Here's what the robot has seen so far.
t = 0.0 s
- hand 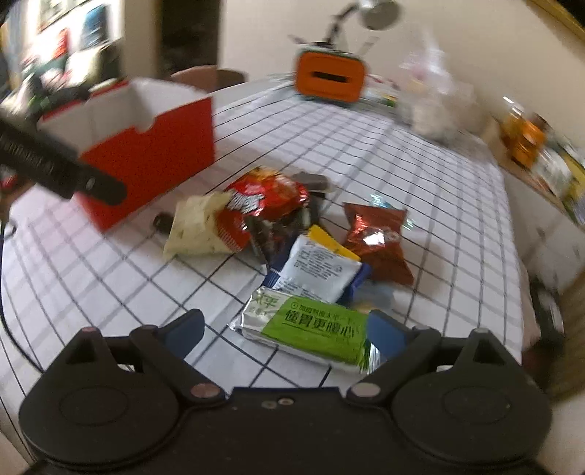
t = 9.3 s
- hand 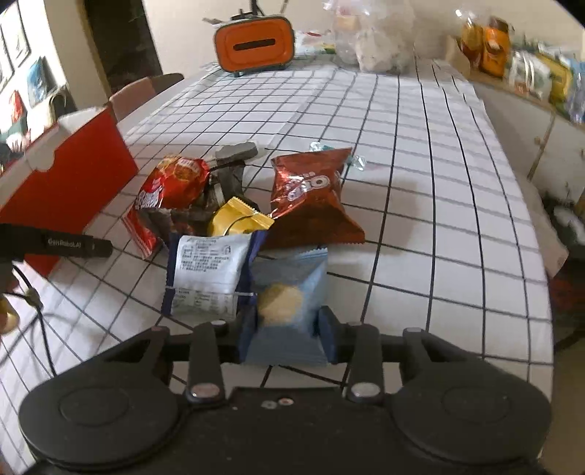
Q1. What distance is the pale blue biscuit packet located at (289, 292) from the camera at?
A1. Approx. 14.2 centimeters

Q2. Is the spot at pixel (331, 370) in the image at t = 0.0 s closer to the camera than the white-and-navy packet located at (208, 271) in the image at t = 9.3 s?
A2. Nope

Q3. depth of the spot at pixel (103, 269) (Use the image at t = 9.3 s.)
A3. Approx. 22.9 centimeters

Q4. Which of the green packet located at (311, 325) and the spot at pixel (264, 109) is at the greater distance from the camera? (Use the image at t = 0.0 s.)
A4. The spot at pixel (264, 109)

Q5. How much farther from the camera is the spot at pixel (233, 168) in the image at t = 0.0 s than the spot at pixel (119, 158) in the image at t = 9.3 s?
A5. 9.1 centimeters

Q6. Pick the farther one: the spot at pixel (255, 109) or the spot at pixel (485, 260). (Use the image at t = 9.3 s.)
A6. The spot at pixel (255, 109)

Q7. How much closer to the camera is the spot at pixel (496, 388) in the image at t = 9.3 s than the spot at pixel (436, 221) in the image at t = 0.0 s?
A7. 31.7 centimeters

